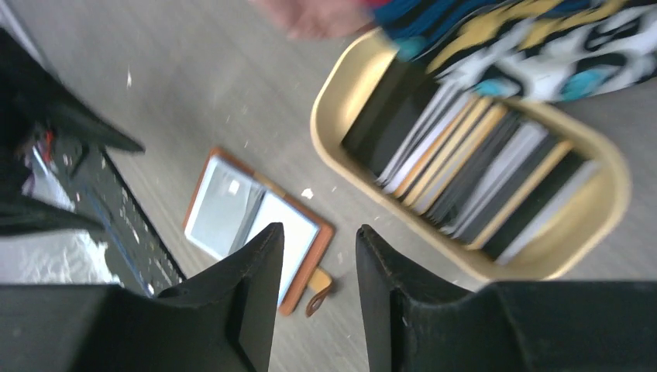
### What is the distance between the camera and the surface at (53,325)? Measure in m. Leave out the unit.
0.032

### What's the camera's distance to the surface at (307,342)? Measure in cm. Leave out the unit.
31.9

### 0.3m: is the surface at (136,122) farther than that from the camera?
yes

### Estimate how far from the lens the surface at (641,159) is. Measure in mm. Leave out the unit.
197

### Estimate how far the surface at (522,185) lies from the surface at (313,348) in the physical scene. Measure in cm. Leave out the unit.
23.0

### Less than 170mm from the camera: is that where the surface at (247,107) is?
no

